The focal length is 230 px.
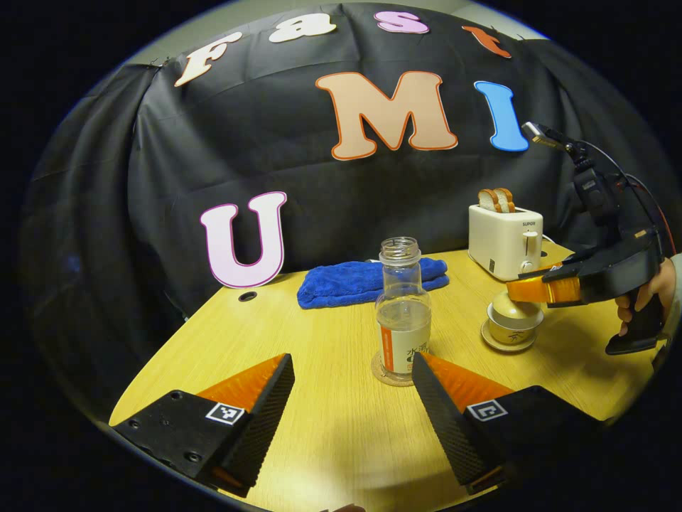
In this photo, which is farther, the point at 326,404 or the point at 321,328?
the point at 321,328

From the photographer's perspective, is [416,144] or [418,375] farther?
[416,144]

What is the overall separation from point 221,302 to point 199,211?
326 mm

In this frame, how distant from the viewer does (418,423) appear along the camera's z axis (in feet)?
0.543

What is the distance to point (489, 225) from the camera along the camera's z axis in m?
0.420

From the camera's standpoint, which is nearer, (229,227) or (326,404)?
(326,404)

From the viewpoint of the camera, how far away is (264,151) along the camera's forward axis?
0.533 meters

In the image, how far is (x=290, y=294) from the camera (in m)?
0.540

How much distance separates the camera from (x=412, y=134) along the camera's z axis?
494 millimetres

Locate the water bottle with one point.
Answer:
(403, 313)

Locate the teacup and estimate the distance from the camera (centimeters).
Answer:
[512, 328], 20.8 centimeters

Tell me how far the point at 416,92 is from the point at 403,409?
75.1cm

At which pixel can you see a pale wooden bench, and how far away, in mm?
(338, 427), 179 mm

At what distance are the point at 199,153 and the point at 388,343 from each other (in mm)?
737

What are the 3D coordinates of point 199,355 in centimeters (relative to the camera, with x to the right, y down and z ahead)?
(-26.4, 20.4, 32.1)

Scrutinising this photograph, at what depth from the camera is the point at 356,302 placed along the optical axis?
0.448 metres

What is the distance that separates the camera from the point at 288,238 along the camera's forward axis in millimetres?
635

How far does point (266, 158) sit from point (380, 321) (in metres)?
0.554

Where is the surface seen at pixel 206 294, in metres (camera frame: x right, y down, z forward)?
(-0.487, 0.155, 0.706)

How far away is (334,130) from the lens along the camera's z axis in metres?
0.504
